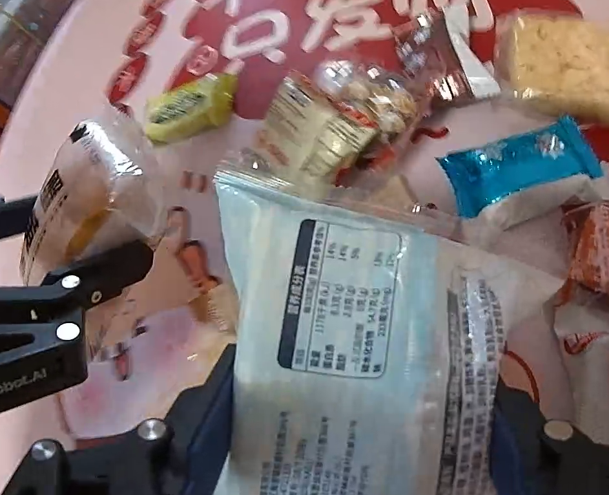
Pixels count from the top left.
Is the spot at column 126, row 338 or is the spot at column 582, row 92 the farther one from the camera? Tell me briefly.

The spot at column 126, row 338 is further.

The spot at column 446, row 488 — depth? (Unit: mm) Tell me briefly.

Roughly 83 millimetres.

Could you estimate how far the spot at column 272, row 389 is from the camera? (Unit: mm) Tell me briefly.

I'd say 96 millimetres.

